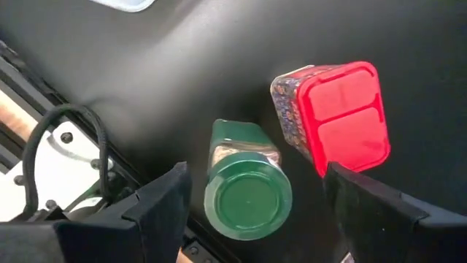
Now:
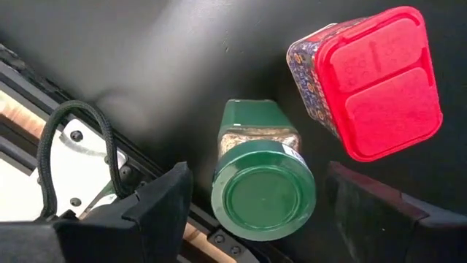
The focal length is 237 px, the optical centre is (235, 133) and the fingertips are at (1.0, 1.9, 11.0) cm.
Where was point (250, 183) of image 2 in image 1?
[239, 186]
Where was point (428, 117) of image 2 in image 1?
[379, 147]
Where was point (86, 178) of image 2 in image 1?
[68, 181]
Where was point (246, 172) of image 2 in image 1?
[237, 176]
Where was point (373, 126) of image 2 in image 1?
[338, 150]
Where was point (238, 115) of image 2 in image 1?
[228, 131]
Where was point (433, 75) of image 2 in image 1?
[383, 114]
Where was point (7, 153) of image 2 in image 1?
out of view
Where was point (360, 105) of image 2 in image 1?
[329, 132]
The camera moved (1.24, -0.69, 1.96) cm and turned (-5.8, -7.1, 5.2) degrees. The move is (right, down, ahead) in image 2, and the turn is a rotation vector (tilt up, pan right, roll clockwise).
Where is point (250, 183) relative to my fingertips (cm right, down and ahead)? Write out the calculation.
Match in image 1: (239, 186)
Lens distortion: small
Corrected for the turn = (239, 186) rotated by (5.8, 7.1, -5.2) degrees = (272, 160)
Disparity in y = 160 - 183 = -23 px
Pixels from centre = 160 - 133 = 27 px
Depth = (focal length * move down - pixels from centre * move ahead) / disparity = (237 * (-0.69) - 27 * 1.96) / (-23) = (-163.53 - 52.92) / (-23) = -216.45 / (-23) = 9.4 cm
Right of the camera = (x - centre x) * depth / focal length = (250 - 235) * 9.4 / 237 = 0.6 cm
Down from the camera = (y - centre y) * depth / focal length = (183 - 133) * 9.4 / 237 = 2.0 cm
From the fingertips = (right, down, depth) - fingertips = (0.6, 2.0, 9.4) - (1.0, 1.9, 11.0) = (-0.4, 0.1, -1.6) cm
Between the fingers? yes
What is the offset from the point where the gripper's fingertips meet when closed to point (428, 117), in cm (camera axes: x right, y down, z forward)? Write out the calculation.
Match in image 1: (379, 147)
Lens distortion: small
Corrected for the turn = (379, 147) rotated by (5.8, 7.1, -5.2) degrees = (423, 107)
Disparity in y = 107 - 117 = -10 px
Pixels from centre = 107 - 133 = -26 px
Depth = (focal length * move down - pixels from centre * move ahead) / disparity = (237 * (-0.69) - (-26) * 1.96) / (-10) = (-163.53 - (-50.96)) / (-10) = -112.57 / (-10) = 11.3 cm
Right of the camera = (x - centre x) * depth / focal length = (428 - 235) * 11.3 / 237 = 9.2 cm
Down from the camera = (y - centre y) * depth / focal length = (117 - 133) * 11.3 / 237 = -0.8 cm
From the fingertips = (right, down, depth) - fingertips = (9.2, -0.8, 11.3) - (1.0, 1.9, 11.0) = (8.2, -2.7, 0.3) cm
Between the fingers? no
